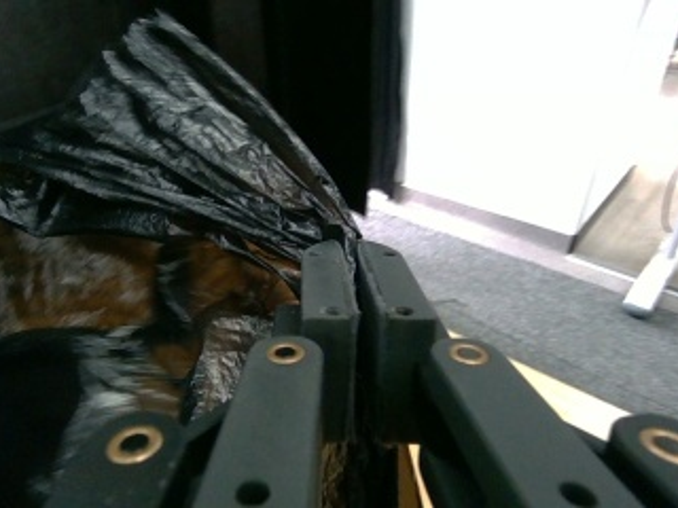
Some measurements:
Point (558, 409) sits 0.41 meters from the camera.
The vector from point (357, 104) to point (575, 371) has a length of 0.96 meters.
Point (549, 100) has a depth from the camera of 1.56 meters.
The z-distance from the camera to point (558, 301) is 1.48 meters.
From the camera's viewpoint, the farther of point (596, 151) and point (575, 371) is point (596, 151).
